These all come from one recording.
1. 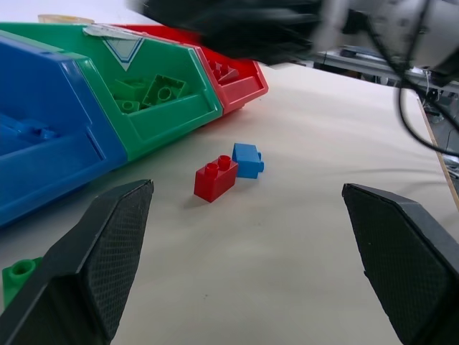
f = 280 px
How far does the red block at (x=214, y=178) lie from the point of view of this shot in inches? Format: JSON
{"estimate_in": 7.9}

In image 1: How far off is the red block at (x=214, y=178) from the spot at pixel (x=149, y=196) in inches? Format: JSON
{"estimate_in": 4.1}

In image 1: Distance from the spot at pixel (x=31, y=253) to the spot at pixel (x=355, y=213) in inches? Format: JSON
{"estimate_in": 6.3}

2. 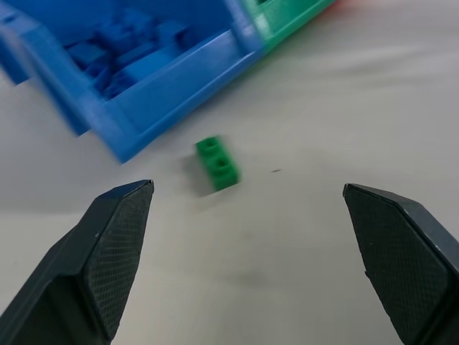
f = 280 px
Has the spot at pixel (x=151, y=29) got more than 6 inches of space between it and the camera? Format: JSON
{"estimate": true}

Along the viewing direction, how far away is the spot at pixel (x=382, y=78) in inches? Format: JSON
{"estimate_in": 8.9}

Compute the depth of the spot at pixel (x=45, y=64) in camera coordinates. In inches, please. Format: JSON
{"estimate_in": 6.1}

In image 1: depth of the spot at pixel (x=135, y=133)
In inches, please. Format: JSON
{"estimate_in": 7.8}

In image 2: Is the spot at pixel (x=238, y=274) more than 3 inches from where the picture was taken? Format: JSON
{"estimate": true}

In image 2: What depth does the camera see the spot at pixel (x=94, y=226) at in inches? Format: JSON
{"estimate_in": 2.6}

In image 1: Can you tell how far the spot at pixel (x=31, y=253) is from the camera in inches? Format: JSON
{"estimate_in": 5.9}

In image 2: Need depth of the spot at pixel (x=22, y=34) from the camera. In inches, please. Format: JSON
{"estimate_in": 6.3}

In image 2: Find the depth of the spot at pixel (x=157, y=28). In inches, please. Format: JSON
{"estimate_in": 9.8}

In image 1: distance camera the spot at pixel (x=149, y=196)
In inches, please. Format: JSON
{"estimate_in": 3.9}

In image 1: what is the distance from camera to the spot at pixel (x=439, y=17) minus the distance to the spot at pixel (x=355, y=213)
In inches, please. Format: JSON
{"estimate_in": 4.4}

